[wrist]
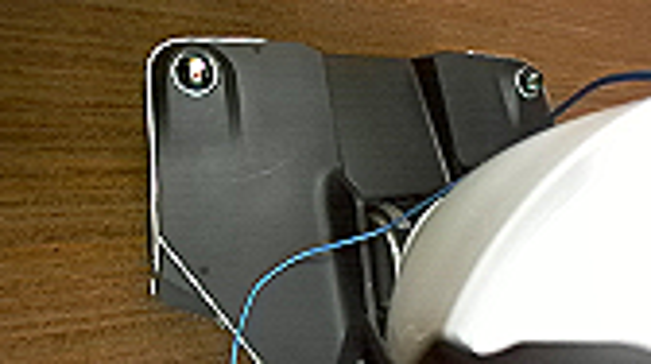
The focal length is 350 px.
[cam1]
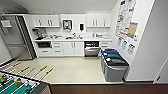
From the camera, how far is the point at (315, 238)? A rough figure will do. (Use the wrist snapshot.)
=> The depth is 43 centimeters.
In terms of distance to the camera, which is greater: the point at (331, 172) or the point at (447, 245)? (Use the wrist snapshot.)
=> That would be the point at (331, 172).
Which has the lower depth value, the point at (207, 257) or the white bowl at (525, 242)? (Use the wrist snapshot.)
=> the white bowl at (525, 242)
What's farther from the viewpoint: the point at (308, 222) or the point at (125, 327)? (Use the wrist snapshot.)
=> The point at (125, 327), it's more distant.
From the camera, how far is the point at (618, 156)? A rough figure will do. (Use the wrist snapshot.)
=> It's about 13 centimeters away.
